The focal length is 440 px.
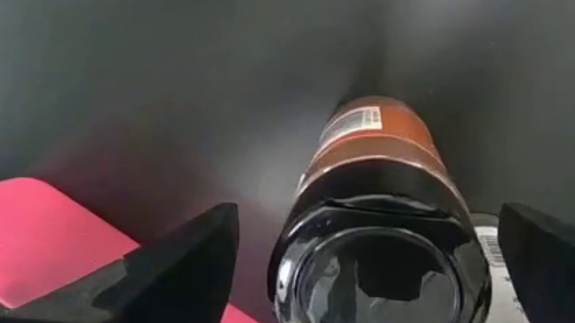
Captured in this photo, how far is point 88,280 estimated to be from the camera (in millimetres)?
70

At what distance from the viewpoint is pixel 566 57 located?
15.9 centimetres

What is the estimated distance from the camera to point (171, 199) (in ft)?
0.69

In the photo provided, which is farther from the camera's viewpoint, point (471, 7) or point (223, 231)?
point (471, 7)

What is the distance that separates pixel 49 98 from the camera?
0.20 meters

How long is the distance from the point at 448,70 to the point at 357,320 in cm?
11.7

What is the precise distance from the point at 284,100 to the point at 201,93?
0.04 m

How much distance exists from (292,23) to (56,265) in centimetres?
12.9

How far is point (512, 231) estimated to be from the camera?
3.77 inches

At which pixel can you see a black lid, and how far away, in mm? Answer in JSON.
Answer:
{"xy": [381, 289], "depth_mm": 84}

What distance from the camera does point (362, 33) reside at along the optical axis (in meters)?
0.17

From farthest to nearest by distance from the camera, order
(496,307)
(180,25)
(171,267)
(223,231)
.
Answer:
(180,25), (496,307), (223,231), (171,267)

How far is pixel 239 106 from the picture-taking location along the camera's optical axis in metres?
0.19

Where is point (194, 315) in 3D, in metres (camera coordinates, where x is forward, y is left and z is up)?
(0.084, 0.017, -0.028)

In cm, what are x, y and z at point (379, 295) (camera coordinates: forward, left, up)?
(8.4, -1.8, -2.6)

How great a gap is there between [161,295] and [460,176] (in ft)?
0.47

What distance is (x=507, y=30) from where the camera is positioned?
0.16 m

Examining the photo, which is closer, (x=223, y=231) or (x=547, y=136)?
(x=223, y=231)
